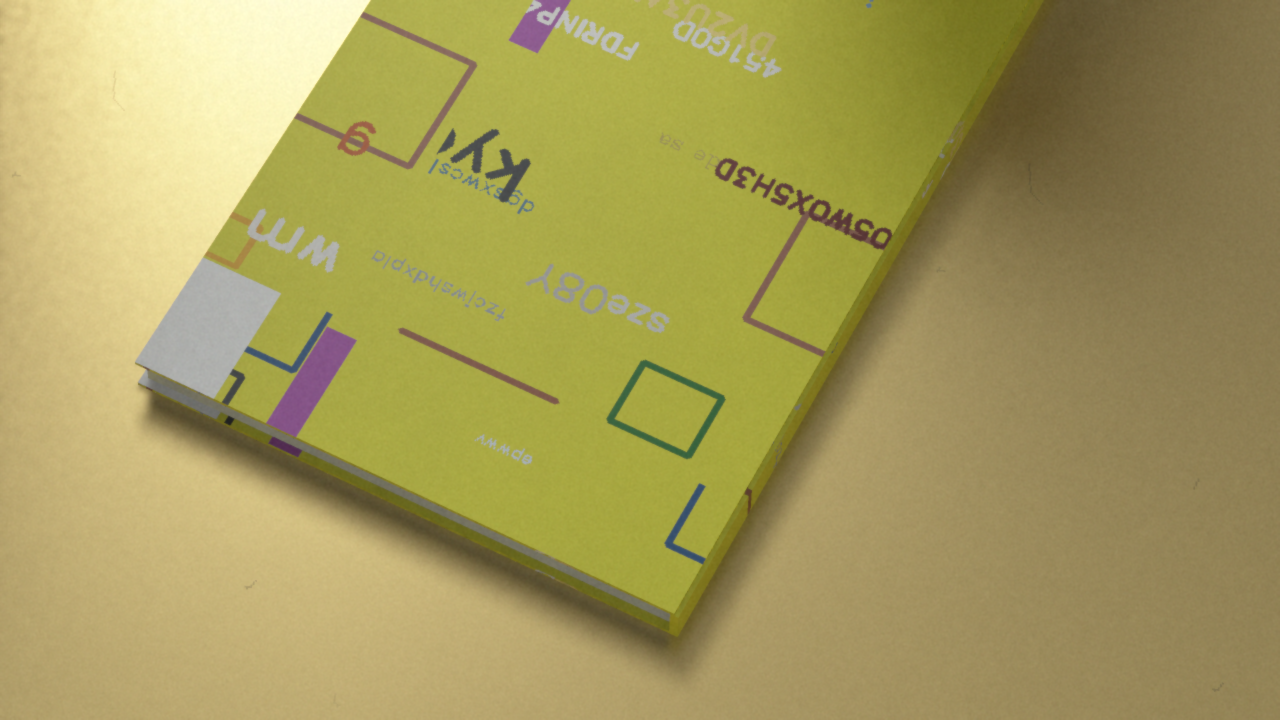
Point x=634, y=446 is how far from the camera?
About 113.5 cm.
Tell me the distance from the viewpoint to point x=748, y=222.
About 116.3 cm.
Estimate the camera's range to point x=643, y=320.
About 115.0 cm.
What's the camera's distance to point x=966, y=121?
About 118.0 cm.
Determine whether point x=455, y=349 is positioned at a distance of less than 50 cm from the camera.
No.
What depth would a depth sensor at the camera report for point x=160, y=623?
About 112.4 cm.
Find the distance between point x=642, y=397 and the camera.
About 114.1 cm.
